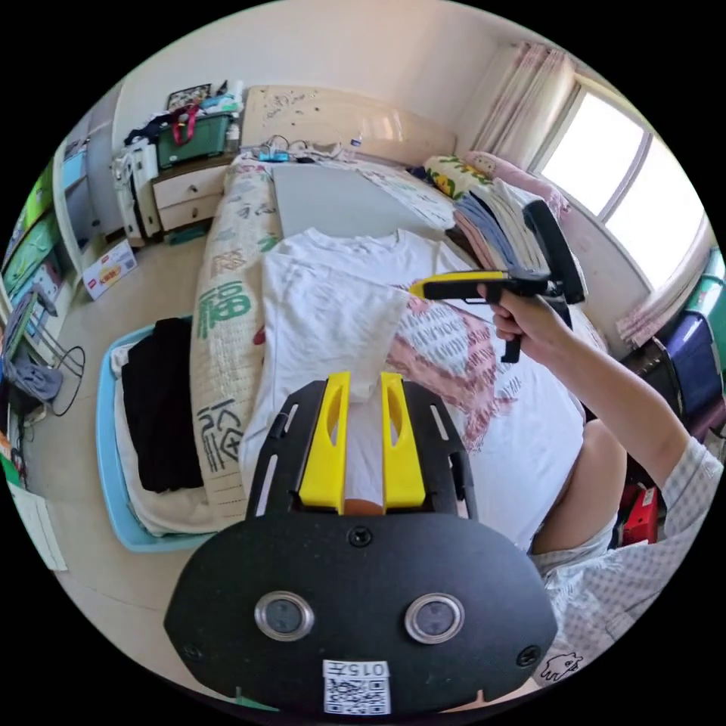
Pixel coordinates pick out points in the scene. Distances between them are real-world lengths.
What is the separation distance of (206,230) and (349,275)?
172.4 cm

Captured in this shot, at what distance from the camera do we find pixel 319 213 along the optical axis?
524mm

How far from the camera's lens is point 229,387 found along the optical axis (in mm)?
248

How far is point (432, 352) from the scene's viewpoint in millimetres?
337

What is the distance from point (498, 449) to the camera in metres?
0.28

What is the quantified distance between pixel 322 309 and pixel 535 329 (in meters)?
0.29

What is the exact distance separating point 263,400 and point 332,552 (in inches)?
9.51

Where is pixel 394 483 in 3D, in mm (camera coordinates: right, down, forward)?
(9, 38, 65)

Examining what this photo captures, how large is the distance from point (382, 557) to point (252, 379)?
0.889 feet

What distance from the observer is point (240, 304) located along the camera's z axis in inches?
12.35

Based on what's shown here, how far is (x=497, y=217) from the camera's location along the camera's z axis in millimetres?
521

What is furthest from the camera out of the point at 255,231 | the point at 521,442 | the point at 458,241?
the point at 458,241

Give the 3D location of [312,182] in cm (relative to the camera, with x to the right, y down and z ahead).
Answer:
(-23.9, -83.3, 70.3)

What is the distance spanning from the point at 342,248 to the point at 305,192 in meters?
0.48

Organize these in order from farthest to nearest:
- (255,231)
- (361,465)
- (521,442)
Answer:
(255,231), (521,442), (361,465)

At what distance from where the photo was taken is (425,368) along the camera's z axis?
12.42 inches

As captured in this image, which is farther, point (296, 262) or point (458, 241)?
point (458, 241)

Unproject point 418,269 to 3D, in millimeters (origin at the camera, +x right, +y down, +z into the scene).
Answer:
(124, -239, 462)

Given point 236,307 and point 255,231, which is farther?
point 255,231

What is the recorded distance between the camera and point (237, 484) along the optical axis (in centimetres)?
20.0

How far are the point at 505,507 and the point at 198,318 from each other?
590 millimetres

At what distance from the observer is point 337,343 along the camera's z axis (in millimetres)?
297
